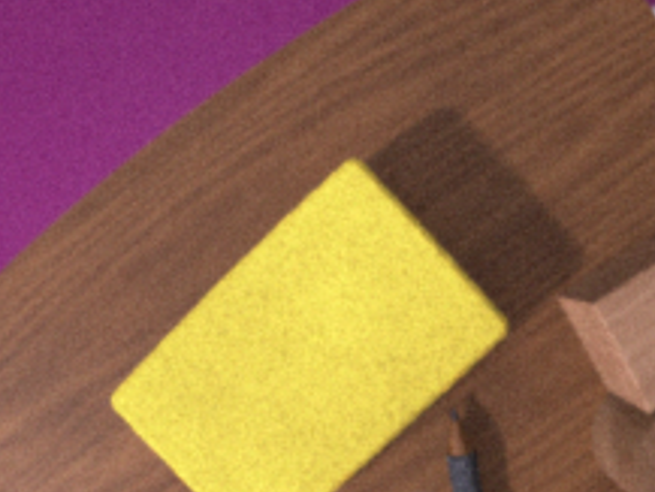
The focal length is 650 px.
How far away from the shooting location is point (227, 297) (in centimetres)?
19.9

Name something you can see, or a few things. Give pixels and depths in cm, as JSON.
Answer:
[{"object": "sponge", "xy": [309, 357], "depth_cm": 19.7}, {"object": "block", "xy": [653, 321], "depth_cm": 17.7}]

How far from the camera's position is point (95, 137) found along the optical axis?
47.45 inches

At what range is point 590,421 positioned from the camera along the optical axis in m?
0.216

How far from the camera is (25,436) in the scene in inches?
9.07
